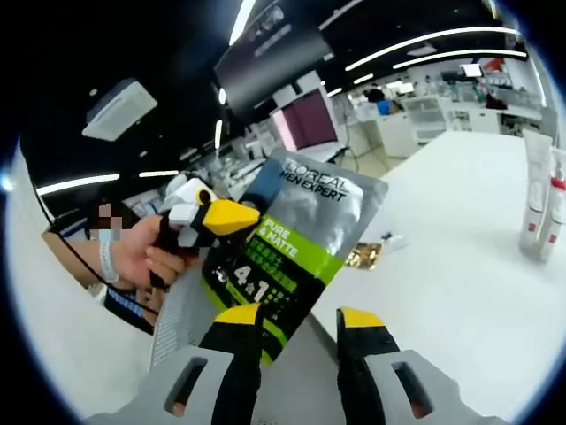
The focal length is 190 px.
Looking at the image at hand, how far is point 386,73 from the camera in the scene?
3.33m

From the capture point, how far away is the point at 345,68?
3.63 m

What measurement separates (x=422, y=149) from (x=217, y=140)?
4.76 meters

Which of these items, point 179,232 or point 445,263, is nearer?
point 179,232

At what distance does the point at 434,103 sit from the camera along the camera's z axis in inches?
43.67

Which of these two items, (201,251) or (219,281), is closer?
(219,281)

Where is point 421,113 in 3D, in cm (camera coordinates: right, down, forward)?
(130.1, -111.6, 136.8)

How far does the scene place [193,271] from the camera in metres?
0.20

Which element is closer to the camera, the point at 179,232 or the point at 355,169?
the point at 179,232

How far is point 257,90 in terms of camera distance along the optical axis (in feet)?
2.02

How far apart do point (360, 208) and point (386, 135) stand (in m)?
2.98

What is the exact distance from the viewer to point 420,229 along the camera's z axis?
0.32m

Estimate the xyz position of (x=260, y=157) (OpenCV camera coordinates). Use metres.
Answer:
(-0.268, -0.499, 1.370)

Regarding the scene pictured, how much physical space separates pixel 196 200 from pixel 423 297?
341 millimetres

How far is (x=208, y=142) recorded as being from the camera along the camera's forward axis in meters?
4.21

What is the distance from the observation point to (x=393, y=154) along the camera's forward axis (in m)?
2.55

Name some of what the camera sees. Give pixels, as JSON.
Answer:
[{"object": "white table", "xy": [460, 282]}]

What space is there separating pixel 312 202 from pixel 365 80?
561.5cm
